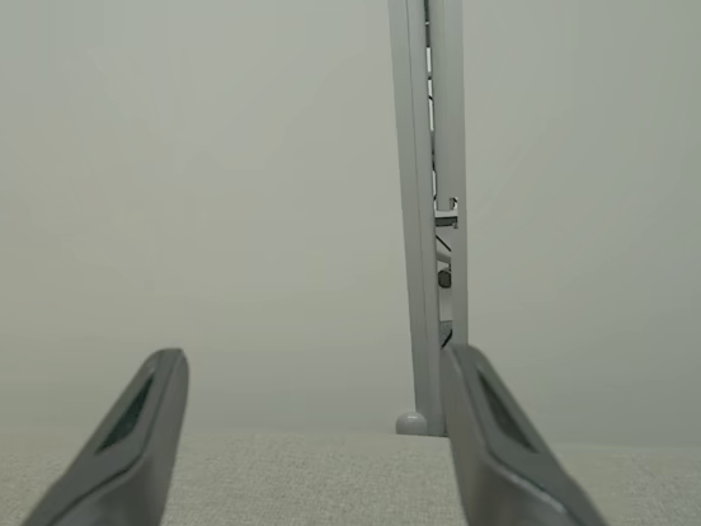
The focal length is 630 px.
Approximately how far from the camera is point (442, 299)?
74.2cm

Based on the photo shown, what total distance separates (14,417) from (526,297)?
731mm

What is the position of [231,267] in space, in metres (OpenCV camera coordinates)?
(-0.149, 0.005, 0.762)

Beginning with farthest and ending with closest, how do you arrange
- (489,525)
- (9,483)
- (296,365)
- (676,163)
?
(296,365), (676,163), (9,483), (489,525)

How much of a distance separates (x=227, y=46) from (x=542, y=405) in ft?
1.80

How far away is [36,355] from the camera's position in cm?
85.1

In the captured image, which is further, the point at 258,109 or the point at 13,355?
the point at 13,355

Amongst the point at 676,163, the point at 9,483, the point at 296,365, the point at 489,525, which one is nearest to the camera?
the point at 489,525

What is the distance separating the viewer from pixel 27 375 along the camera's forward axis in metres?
0.86

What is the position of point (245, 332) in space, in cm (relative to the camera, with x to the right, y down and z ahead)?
(-13.6, 8.7, 78.4)

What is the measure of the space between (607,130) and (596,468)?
1.191 ft

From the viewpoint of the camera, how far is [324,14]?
2.163ft

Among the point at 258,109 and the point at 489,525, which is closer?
the point at 489,525

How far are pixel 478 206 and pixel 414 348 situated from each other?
184 mm

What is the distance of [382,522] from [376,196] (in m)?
0.41

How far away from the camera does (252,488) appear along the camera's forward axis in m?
0.42

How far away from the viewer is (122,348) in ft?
2.69

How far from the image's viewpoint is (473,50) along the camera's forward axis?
0.66 m

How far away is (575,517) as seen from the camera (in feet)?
0.26

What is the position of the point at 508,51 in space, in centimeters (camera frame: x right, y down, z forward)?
(15.8, -21.6, 64.9)

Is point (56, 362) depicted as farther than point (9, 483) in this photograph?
Yes

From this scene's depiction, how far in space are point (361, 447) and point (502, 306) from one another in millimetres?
312

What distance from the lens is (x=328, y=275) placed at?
29.31 inches
